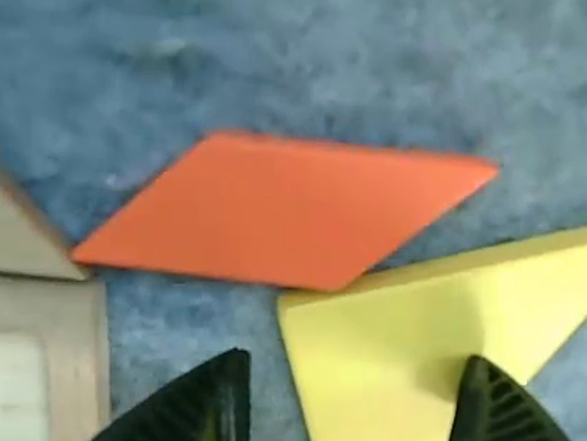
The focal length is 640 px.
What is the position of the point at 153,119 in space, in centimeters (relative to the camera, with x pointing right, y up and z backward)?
(-2.3, 1.7, -10.8)

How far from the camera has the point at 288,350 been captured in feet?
0.381

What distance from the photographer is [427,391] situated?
0.120 meters

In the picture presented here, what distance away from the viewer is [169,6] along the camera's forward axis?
4.02 inches

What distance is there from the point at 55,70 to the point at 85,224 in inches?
1.03

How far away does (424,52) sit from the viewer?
0.339 ft

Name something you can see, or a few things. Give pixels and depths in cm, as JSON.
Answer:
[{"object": "square wooden tray", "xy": [80, 335], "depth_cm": 11.7}, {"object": "orange parallelogram", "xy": [284, 208], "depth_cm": 10.4}, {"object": "yellow triangle", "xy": [431, 335], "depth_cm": 11.6}]

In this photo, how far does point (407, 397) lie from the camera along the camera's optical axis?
120 mm

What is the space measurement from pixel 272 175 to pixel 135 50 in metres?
0.030

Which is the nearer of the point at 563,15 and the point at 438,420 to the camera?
the point at 563,15

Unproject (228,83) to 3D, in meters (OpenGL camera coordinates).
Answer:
(-0.011, 0.022, -0.105)

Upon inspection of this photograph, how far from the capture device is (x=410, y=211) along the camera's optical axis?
10.4 cm

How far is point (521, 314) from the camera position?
0.375ft

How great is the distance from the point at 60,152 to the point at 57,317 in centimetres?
3.0

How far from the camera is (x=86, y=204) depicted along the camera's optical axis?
0.113 meters
